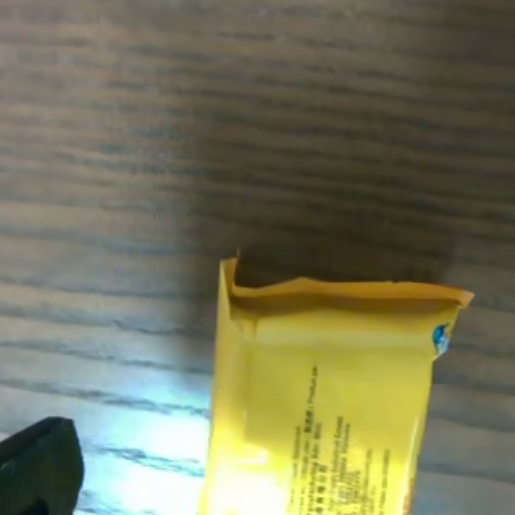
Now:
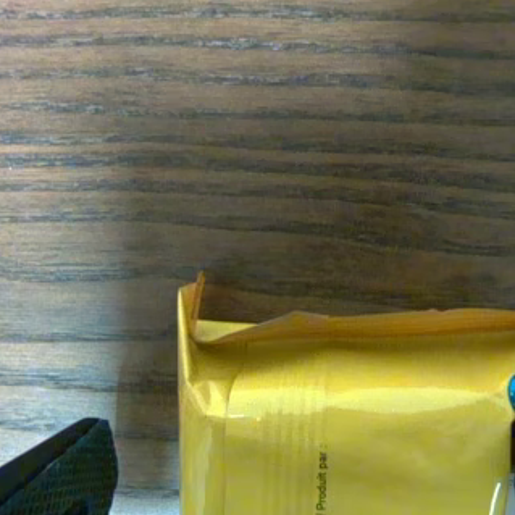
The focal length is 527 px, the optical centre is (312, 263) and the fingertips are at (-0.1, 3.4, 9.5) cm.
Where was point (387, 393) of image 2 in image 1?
[357, 334]
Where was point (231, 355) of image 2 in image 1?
[258, 305]
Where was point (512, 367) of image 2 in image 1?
[437, 322]
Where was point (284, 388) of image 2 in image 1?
[291, 327]
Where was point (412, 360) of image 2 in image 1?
[374, 315]
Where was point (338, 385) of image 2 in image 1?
[326, 327]
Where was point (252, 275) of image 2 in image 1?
[270, 259]
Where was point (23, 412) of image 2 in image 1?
[92, 345]
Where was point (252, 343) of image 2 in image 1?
[270, 298]
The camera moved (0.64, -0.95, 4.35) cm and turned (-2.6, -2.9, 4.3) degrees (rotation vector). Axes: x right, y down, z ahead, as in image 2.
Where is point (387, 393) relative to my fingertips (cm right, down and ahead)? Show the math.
Same point in image 1: (357, 334)
Lens distortion: small
With the camera's turn undone = (357, 334) rotated by (2.6, 2.9, -4.3) degrees = (388, 306)
Disparity in y = 306 - 393 = -87 px
Pixels from centre = 306 - 263 = 43 px
Depth = (focal length * move down - pixels from centre * move ahead) / disparity = (527 * (-0.95) - 43 * 4.35) / (-87) = (-500.65 - 187.05) / (-87) = -687.7 / (-87) = 7.9 cm
Right of the camera = (x - centre x) * depth / focal length = (387 - 312) * 7.9 / 527 = 1.1 cm
Down from the camera = (y - centre y) * depth / focal length = (393 - 263) * 7.9 / 527 = 1.9 cm
Offset = (right, down, depth) - fingertips = (1.1, 1.9, 7.9) - (-0.1, 3.4, 9.5) = (1.2, -1.5, -1.6) cm
Would closing now pinch that exact spot? no
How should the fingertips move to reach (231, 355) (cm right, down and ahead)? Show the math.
Same point in image 1: (258, 305)
Lens distortion: small
With the camera's turn undone = (258, 305) rotated by (2.6, 2.9, -4.3) degrees = (287, 284)
Disparity in y = 284 - 355 = -71 px
Pixels from centre = 284 - 263 = 21 px
Depth = (focal length * move down - pixels from centre * move ahead) / disparity = (527 * (-0.95) - 21 * 4.35) / (-71) = (-500.65 - 91.35) / (-71) = -592 / (-71) = 8.3 cm
Right of the camera = (x - centre x) * depth / focal length = (231 - 312) * 8.3 / 527 = -1.3 cm
Down from the camera = (y - centre y) * depth / focal length = (355 - 263) * 8.3 / 527 = 1.4 cm
Offset = (right, down, depth) - fingertips = (-1.3, 1.4, 8.3) - (-0.1, 3.4, 9.5) = (-1.2, -2.0, -1.2) cm
Would closing now pinch that exact spot? no
